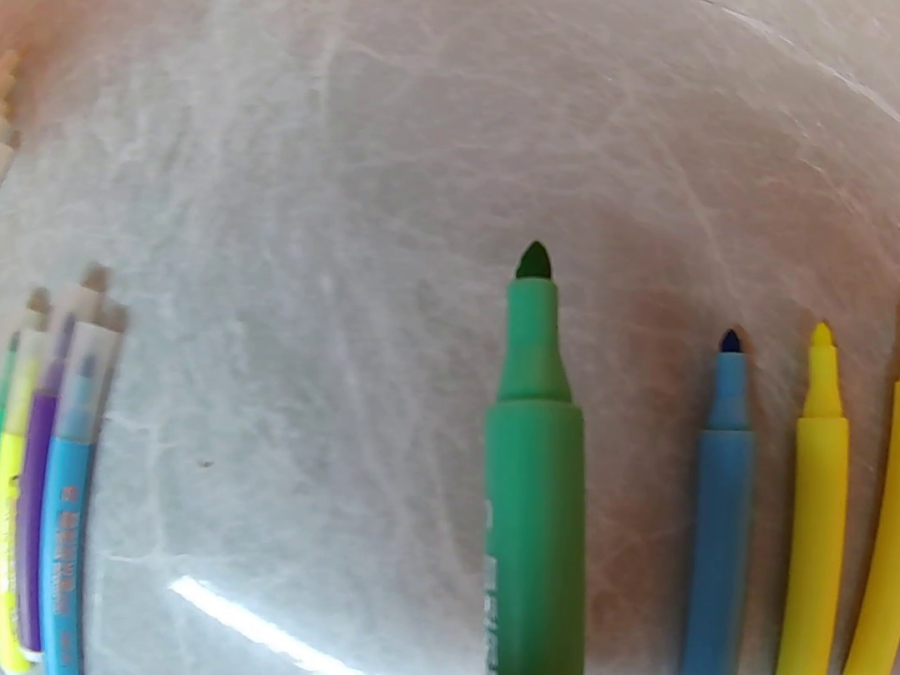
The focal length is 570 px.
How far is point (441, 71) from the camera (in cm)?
14.2
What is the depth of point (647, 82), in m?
0.144
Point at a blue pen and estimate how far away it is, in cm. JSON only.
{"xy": [725, 447], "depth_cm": 12.7}
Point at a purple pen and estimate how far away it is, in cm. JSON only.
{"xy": [83, 302], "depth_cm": 13.6}
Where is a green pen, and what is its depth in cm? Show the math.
Position in the image: (536, 498)
Edges: (486, 528), (583, 528)
Apparent size = 583 - 486 = 97 px
Physical size: about 1.4 cm
Distance from the camera = focal length * physical size / apparent size = 570 * 1.4 / 97 = 8.2 cm
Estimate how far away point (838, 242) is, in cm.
14.4
